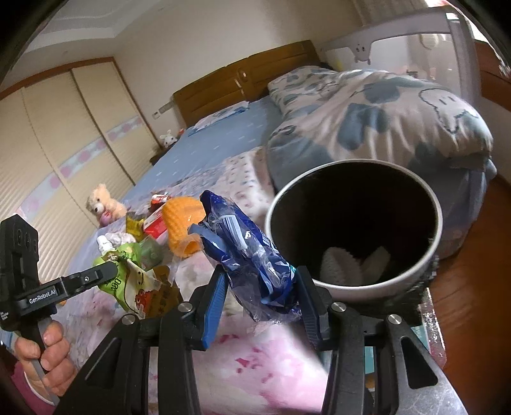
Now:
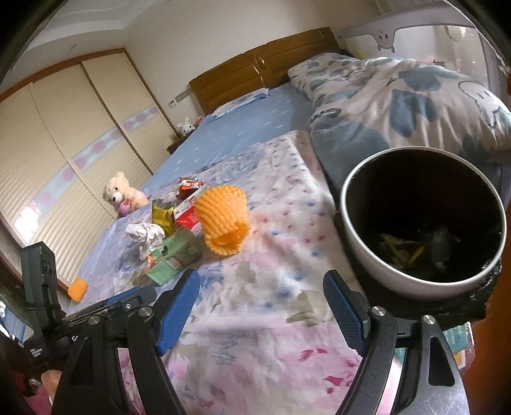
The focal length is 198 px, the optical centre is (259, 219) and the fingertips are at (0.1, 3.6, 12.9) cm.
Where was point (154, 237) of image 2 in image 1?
[126, 245]
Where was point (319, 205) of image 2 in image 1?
[254, 218]
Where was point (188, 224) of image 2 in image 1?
[154, 234]
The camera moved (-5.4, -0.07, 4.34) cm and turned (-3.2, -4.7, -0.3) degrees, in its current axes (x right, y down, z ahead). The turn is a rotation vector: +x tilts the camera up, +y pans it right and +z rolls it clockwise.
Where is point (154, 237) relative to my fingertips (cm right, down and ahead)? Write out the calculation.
In image 1: (126, 245)
Lens distortion: too large to triangulate
Depth ~ 30.7 cm
Right of the camera ~ -18.4 cm
Down from the camera ~ 3.2 cm
Offset = (right, down, depth) - fingertips = (-18.4, 3.2, 30.7) - (0.1, 3.6, 12.9) = (-18.5, -0.4, 17.8) cm
Is that point where the fingertips would close? no
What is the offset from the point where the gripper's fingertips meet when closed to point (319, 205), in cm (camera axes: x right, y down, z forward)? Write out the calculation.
In image 1: (254, 218)
Lens distortion: small
Without the rotation = (254, 218) rotated by (3.2, 4.7, 0.3) degrees = (270, 207)
Disparity in x = 270 - 319 = -49 px
Pixels from centre = 270 - 259 = 11 px
Depth = (focal length * move right - pixels from centre * move ahead) / disparity = (198 * (-5.4) - 11 * 4.34) / (-49) = (-1069.2 - 47.74) / (-49) = -1116.94 / (-49) = 22.8 cm
Right of the camera ~ 7.2 cm
Down from the camera ~ -1.7 cm
Offset = (right, down, depth) - fingertips = (7.2, -1.7, 22.8) - (0.1, 3.6, 12.9) = (7.1, -5.3, 9.9) cm
Is that point where the fingertips would close? no
